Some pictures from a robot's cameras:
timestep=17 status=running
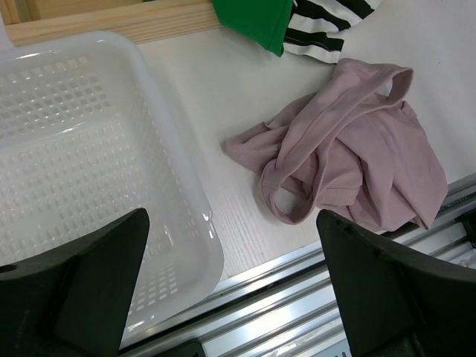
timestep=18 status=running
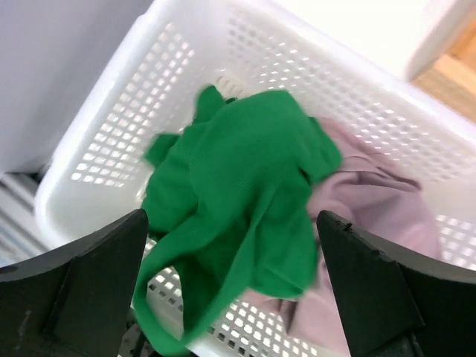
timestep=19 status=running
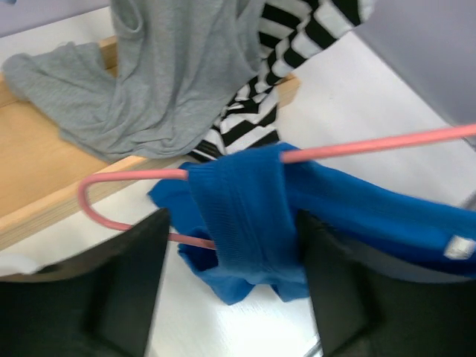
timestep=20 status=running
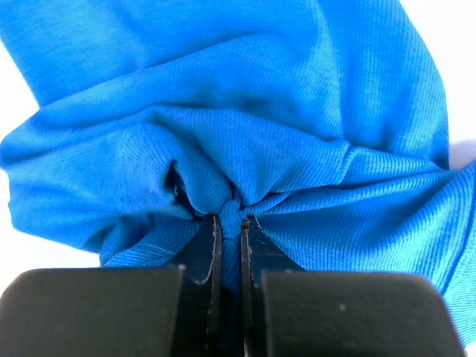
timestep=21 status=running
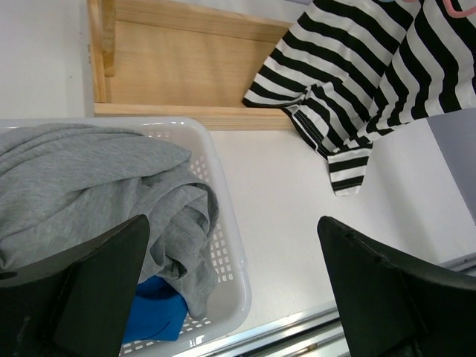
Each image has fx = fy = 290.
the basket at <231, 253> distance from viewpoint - 341 millimeters.
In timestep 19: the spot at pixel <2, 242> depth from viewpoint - 364 millimeters.
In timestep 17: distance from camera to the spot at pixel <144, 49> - 383 millimeters.
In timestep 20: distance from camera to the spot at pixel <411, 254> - 120 millimeters.
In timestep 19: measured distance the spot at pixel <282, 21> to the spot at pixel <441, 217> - 329 millimeters.
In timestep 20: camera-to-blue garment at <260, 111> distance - 126 millimeters.
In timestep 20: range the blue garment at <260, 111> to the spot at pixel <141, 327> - 106 millimeters.
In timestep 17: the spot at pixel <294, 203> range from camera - 383 millimeters.
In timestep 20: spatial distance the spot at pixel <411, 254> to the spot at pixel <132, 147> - 124 millimeters.
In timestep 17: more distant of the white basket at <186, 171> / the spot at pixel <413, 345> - The white basket at <186, 171>.
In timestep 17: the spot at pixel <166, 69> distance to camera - 384 millimeters.
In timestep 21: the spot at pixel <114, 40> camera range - 406 millimeters.
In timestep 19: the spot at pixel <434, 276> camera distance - 68 millimeters.
